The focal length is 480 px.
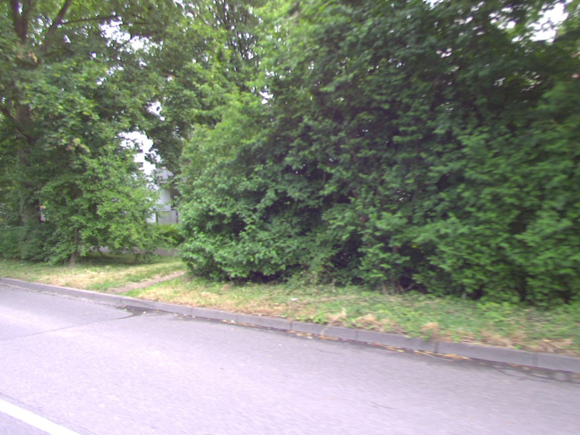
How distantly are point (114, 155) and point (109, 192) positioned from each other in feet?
3.37

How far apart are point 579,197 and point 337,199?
447 centimetres

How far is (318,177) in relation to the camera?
9324mm

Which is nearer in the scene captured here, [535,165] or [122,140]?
[535,165]

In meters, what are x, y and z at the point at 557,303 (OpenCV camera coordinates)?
(3.57, 1.12, 6.31)

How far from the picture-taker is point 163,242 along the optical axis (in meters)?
14.4

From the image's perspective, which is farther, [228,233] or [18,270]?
[18,270]

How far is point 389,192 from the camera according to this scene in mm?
8147

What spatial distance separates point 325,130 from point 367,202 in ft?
6.16

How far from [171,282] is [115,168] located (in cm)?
343

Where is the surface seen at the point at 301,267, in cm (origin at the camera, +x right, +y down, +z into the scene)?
(21, 84, 834)

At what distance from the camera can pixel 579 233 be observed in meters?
5.74

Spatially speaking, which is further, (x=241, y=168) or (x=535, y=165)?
(x=241, y=168)

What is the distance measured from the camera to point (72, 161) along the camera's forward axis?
39.4 ft

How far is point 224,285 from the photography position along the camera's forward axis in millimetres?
9165

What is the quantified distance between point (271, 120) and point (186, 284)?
3793mm

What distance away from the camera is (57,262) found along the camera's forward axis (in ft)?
43.6

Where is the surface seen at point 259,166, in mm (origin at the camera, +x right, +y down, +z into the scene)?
(-542, -894, 8593)

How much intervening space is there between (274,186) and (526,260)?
419cm

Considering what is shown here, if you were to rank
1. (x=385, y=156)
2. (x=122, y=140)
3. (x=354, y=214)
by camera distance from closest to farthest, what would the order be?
(x=385, y=156) < (x=354, y=214) < (x=122, y=140)

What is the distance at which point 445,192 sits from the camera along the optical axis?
7.02 metres

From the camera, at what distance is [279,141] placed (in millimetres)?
8376

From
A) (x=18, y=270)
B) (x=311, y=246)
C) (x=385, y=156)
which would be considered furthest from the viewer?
(x=18, y=270)
